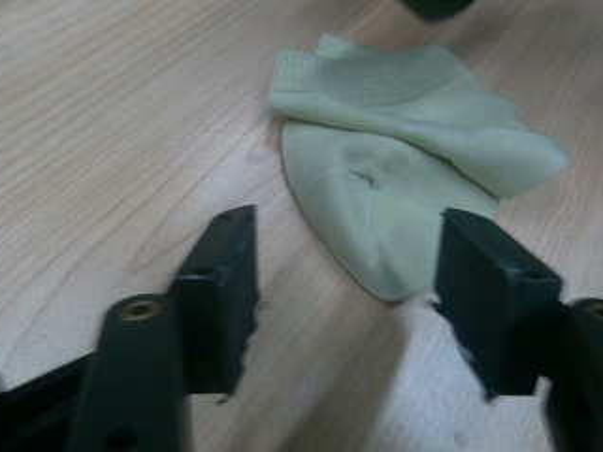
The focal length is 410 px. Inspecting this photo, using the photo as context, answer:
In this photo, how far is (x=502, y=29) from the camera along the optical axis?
7.32 inches

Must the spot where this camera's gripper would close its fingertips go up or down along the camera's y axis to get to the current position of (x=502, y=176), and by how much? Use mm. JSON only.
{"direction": "up", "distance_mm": 23}

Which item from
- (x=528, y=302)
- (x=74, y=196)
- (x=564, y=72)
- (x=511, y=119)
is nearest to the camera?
(x=528, y=302)

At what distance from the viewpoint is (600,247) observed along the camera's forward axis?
0.444 ft

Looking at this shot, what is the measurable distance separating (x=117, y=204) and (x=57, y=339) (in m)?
0.040

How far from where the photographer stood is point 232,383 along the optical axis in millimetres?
75

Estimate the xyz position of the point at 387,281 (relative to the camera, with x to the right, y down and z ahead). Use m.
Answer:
(0.024, 0.016, 0.115)

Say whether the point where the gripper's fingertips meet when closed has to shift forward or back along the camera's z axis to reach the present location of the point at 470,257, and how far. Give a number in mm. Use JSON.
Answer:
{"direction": "back", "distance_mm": 36}

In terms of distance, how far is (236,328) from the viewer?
78 mm

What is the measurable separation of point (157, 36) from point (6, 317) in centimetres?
11.0

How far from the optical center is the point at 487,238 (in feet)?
0.254

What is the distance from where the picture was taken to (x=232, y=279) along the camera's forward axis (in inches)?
3.00

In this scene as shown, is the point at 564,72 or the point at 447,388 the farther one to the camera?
the point at 564,72

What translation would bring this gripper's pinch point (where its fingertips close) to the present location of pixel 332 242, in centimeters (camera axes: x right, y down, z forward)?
(-0.4, -0.2, 0.8)

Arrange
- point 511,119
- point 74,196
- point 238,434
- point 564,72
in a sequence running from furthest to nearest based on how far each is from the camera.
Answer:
point 564,72
point 511,119
point 74,196
point 238,434

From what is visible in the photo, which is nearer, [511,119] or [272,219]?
[272,219]

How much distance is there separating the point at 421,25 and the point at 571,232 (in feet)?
0.355

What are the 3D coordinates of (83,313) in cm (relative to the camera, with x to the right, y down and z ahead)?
(-5.6, 2.2, 10.5)

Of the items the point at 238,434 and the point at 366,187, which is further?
the point at 366,187

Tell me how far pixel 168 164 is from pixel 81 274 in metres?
0.041

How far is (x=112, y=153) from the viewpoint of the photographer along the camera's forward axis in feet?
0.421

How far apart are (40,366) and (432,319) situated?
10.1 centimetres

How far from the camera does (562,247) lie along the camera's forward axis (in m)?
0.133

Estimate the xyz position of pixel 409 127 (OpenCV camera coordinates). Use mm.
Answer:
(35, -32, 132)

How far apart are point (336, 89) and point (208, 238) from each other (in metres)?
0.080

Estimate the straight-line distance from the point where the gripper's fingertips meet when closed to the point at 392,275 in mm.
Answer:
16

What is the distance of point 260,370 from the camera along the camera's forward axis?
0.339ft
